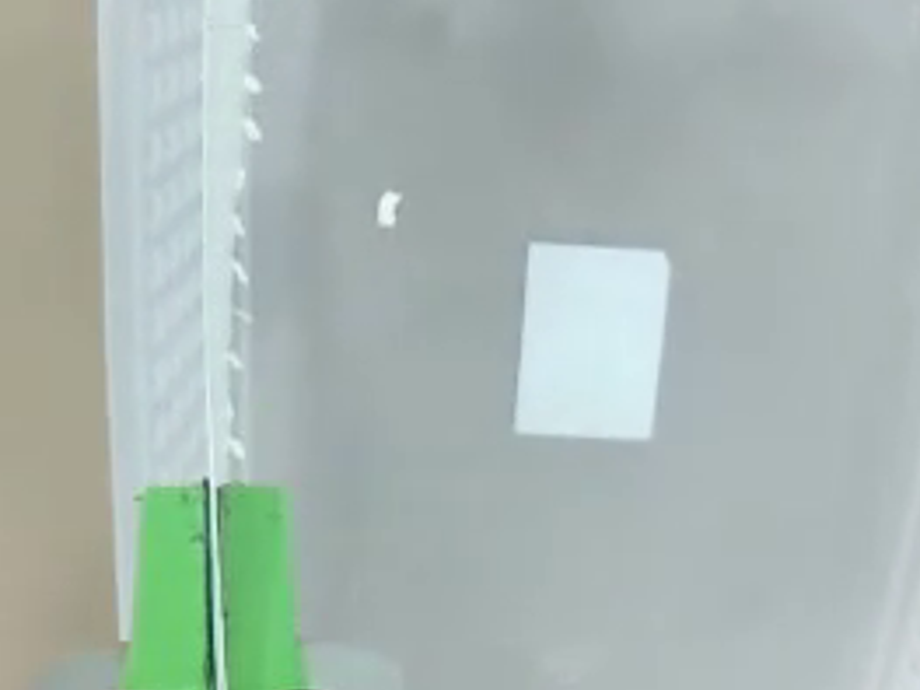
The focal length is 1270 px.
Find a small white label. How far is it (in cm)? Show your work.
Pixel: (592, 341)
Opposite edges: (585, 437), (600, 248)
Size in pixels = √((600 − 585)² + (437 − 248)²) = 190 px
Physical size ≈ 4.9 cm
Distance from the camera = focal length × physical size / size in pixels = 1270 × 4.9 / 190 = 32.8 cm
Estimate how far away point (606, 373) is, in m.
0.311
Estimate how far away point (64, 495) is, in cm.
33.7
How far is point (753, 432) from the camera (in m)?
0.312
